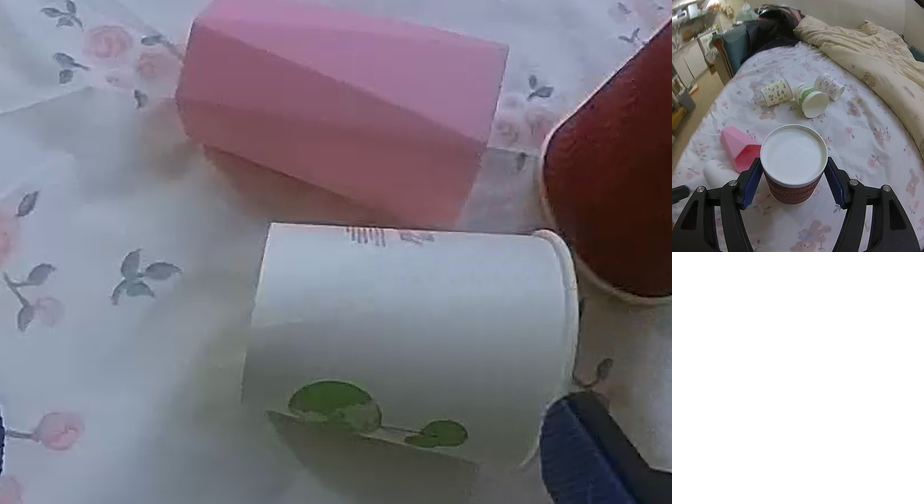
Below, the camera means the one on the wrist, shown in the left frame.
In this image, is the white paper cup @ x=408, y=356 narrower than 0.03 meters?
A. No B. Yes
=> A. No
